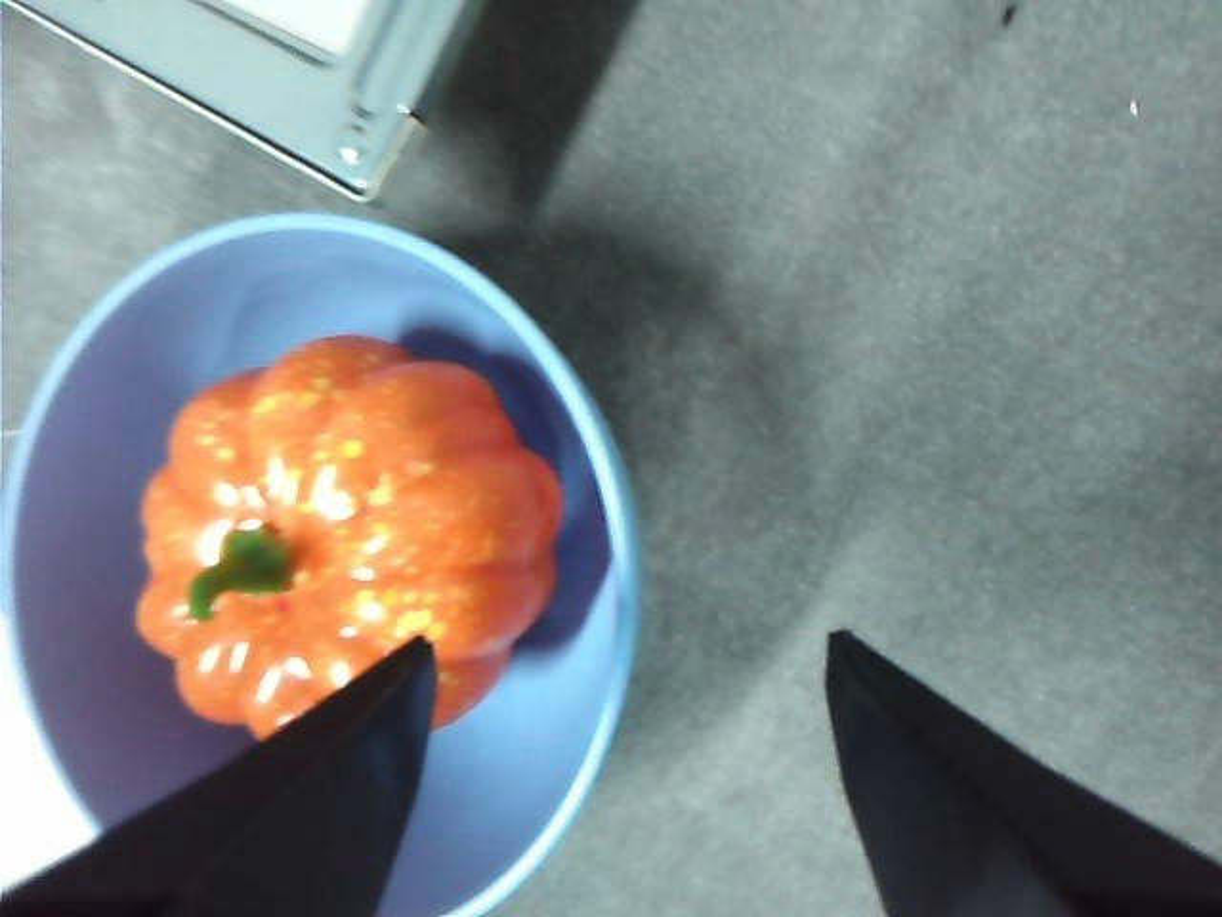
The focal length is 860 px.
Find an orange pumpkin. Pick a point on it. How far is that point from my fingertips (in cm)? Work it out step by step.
Where the fingertips would meet: at (632, 662), depth: about 12.3 cm
Orange pumpkin: at (350, 505), depth: about 14.9 cm
Ahead = object depth - fingertip depth = 14.9 - 12.3 = 2.6 cm
Right of the fingertips: about -4.9 cm
Down from the fingertips: about -2.1 cm
Distance = sqrt(ahead^2 + right^2 + down^2) = sqrt(2.6^2 + (-4.9)^2 + (-2.1)^2) = 5.9 cm
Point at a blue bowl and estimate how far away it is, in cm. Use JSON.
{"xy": [214, 306], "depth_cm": 18.1}
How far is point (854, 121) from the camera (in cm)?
18.2
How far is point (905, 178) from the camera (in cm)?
17.9
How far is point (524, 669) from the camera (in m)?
0.20
